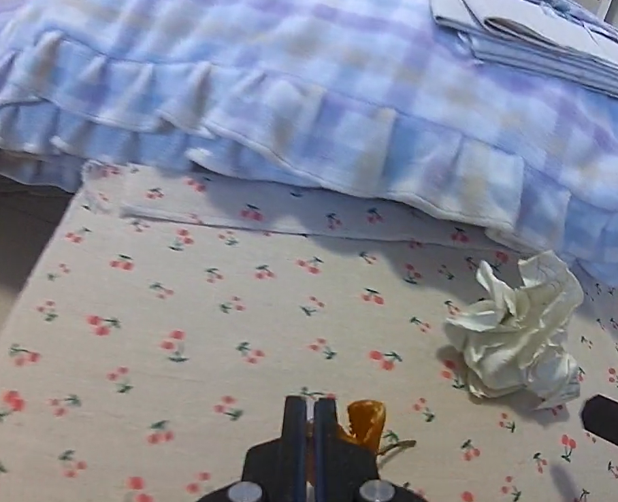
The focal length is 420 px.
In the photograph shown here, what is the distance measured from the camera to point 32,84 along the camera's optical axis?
0.264 meters

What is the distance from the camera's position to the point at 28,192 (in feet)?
2.339

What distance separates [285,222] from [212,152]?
7.0 cm

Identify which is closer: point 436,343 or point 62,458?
point 62,458

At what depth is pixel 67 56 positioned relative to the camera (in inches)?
10.46

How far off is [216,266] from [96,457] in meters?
0.130

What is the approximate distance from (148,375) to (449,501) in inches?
6.12

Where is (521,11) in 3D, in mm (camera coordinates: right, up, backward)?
(167, 199, -266)

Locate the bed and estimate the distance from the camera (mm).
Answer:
[191, 313], 214 mm

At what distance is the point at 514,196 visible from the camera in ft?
0.783

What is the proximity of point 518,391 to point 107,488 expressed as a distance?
227mm

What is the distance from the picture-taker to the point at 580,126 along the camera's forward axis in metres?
0.247

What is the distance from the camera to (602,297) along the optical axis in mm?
317

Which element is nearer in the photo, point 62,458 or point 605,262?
point 62,458

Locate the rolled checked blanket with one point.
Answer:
(327,75)

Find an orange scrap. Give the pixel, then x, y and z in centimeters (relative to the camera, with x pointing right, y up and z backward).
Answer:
[366,421], at (2.0, -5.8, -13.4)

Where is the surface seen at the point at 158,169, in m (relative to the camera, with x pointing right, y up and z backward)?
(-0.108, 0.061, -0.286)

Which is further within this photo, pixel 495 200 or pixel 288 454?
pixel 495 200

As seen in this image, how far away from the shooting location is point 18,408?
0.149 metres

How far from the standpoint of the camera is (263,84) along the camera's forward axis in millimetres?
256
